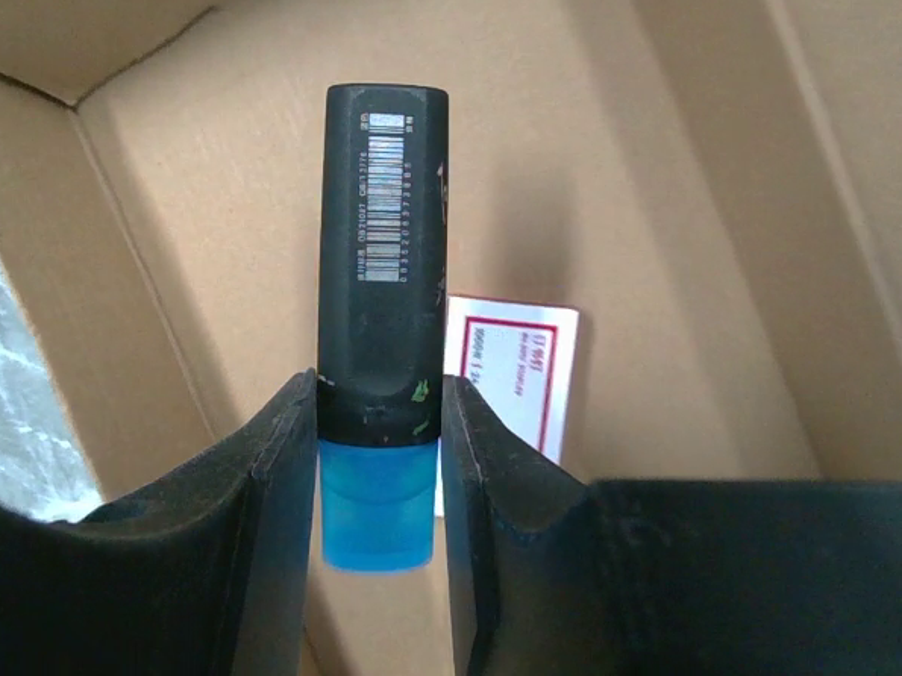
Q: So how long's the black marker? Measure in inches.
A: 3.9
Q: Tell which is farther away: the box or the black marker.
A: box
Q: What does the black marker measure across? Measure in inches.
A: 1.0
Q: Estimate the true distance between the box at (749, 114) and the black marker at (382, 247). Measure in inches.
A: 4.8
